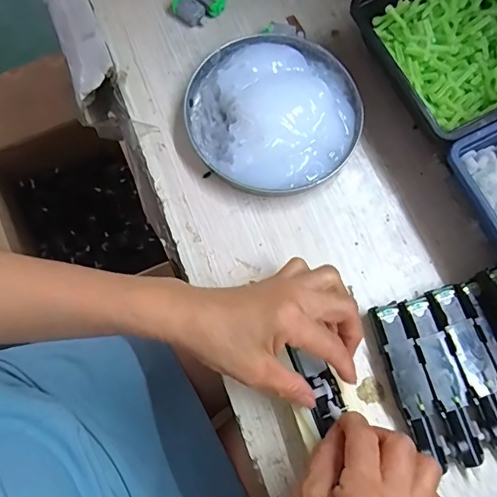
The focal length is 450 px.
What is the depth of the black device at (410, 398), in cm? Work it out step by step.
Edge pixels: (390, 303), (444, 473)
Actual span: about 13.0 cm
Apparent span = sqrt((444 - 390)^2 + (473 - 303)^2) = 178 px
Distance from the camera = focal length * actual span / apparent span = 450 * 13.0 / 178 = 32.9 cm
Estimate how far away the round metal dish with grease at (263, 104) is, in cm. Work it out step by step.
Edge pixels: (183, 113), (364, 113)
Actual span: about 15.1 cm
Apparent span = 364 - 183 = 181 px
Distance from the camera = focal length * actual span / apparent span = 450 * 15.1 / 181 = 37.5 cm
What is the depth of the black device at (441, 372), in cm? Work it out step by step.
Edge pixels: (412, 299), (479, 466)
Actual span: about 13.2 cm
Apparent span = sqrt((479 - 412)^2 + (466 - 299)^2) = 180 px
Distance from the camera = focal length * actual span / apparent span = 450 * 13.2 / 180 = 33.0 cm
